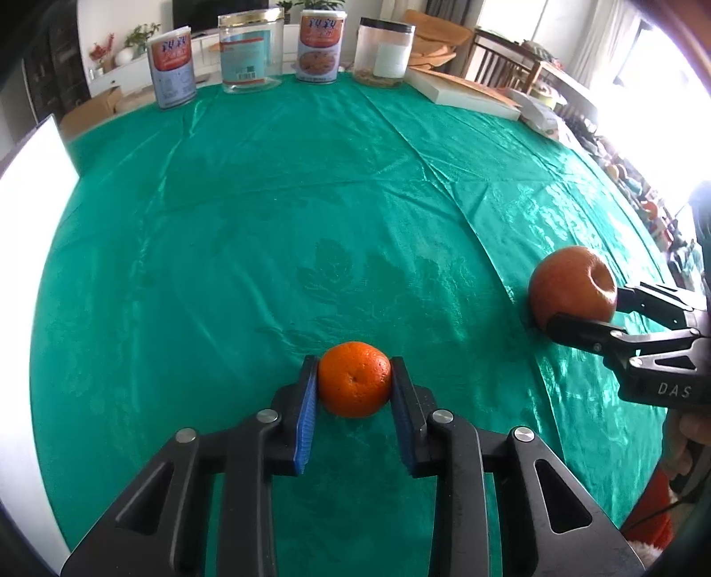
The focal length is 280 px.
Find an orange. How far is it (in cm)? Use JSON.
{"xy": [354, 371], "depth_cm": 10.6}
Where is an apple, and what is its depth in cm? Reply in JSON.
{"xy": [571, 281], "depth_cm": 12.5}
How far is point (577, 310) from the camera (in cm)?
12.0
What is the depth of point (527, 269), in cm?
18.6
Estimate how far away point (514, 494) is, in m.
0.050
